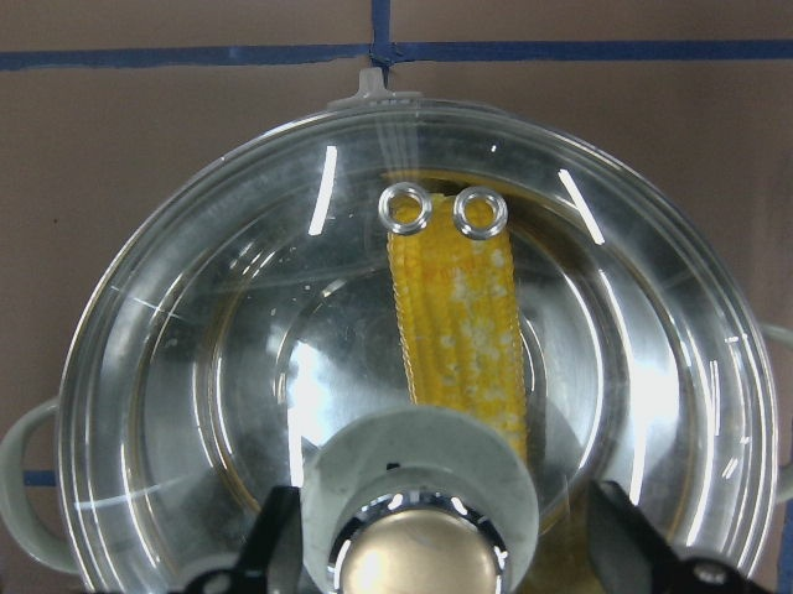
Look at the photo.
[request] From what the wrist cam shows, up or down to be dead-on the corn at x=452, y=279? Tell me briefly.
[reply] Should be up.
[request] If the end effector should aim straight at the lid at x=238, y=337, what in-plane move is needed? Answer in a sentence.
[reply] Shift it 9.0 cm to the left and 2.5 cm up.
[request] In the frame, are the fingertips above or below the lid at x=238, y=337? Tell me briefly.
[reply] In the frame, the fingertips are below the lid at x=238, y=337.
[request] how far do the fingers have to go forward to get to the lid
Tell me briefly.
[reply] The lid: 12.1 cm.
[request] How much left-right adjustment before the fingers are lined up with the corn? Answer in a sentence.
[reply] It's 0.9 cm to the right.
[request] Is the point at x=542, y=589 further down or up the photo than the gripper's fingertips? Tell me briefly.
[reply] In the photo, the point at x=542, y=589 appears further down.
